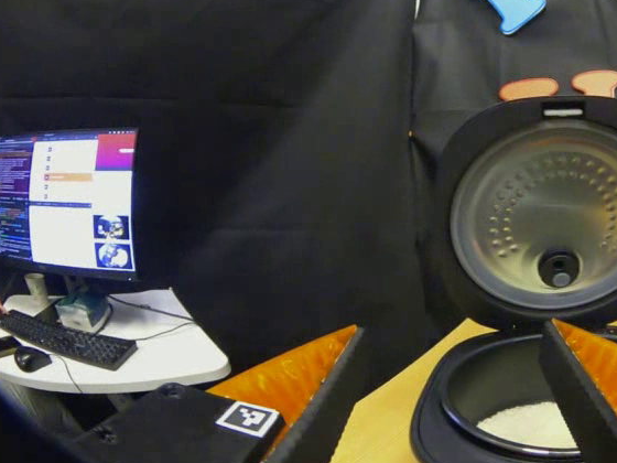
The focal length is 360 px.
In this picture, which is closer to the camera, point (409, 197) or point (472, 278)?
point (472, 278)

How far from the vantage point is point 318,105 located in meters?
0.87

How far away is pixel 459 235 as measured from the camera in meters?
0.29

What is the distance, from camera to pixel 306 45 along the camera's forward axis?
0.82 meters

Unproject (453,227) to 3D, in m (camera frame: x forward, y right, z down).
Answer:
(0.291, 0.128, -0.002)

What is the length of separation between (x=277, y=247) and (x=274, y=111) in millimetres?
374

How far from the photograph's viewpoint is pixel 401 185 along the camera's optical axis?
3.247ft

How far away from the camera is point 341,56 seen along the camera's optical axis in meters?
0.86

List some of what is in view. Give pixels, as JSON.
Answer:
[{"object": "monitor", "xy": [62, 200]}, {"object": "small side table", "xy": [163, 355]}]

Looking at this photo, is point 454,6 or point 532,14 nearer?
point 532,14

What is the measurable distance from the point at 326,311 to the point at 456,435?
2.526 ft

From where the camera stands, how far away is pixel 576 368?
0.270 ft

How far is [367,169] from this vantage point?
0.94 meters

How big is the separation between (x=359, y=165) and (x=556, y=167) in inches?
28.45

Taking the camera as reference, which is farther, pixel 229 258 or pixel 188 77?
pixel 229 258

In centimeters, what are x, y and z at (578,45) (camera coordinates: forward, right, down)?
(52.9, 60.1, -50.7)

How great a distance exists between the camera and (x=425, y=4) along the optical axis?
2.972ft

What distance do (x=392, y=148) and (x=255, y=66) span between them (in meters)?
0.47
